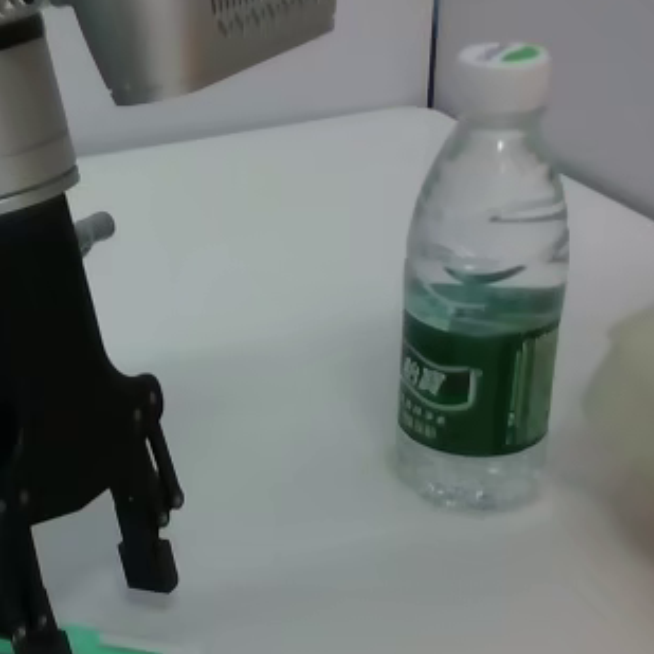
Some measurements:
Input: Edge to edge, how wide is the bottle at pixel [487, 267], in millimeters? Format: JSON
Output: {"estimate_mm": 58}
